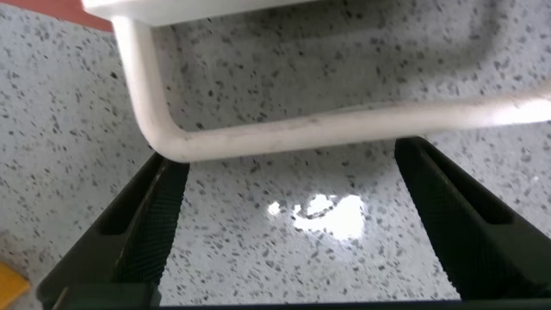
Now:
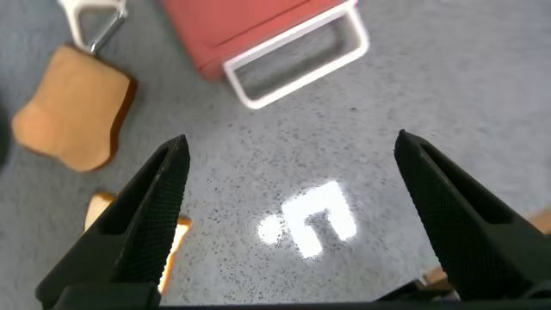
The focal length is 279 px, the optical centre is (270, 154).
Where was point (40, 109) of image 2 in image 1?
out of view
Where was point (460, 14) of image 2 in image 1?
out of view
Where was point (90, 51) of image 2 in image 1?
out of view
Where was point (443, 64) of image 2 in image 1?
out of view
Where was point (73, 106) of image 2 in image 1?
out of view
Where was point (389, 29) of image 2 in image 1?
out of view
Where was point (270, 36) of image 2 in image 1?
out of view
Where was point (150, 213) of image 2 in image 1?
on the gripper
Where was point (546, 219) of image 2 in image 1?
out of view
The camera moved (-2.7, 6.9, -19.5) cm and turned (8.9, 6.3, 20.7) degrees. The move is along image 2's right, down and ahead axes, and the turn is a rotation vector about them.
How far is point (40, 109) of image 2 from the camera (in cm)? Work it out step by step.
Same point in image 1: out of view, so can't triangulate
Depth by eye ≈ 27.9 cm
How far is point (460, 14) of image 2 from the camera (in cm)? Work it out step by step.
Same point in image 1: out of view, so can't triangulate
Depth by eye ≈ 34.6 cm
